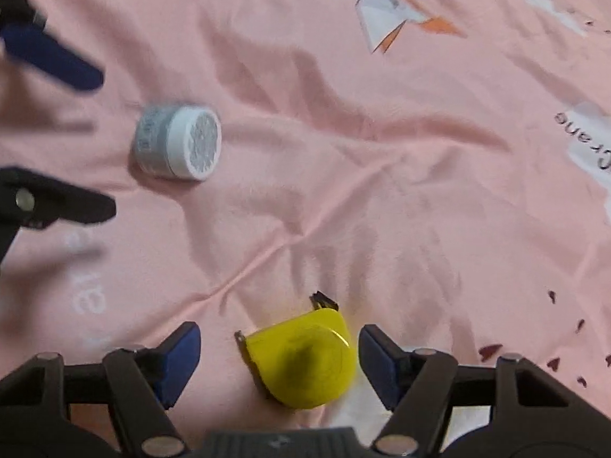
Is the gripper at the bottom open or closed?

it is open

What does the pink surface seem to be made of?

fabric

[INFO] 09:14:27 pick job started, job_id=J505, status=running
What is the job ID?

J505

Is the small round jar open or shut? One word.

shut

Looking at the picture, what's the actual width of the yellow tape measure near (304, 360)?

52 millimeters

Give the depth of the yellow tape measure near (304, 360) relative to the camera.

193 millimeters

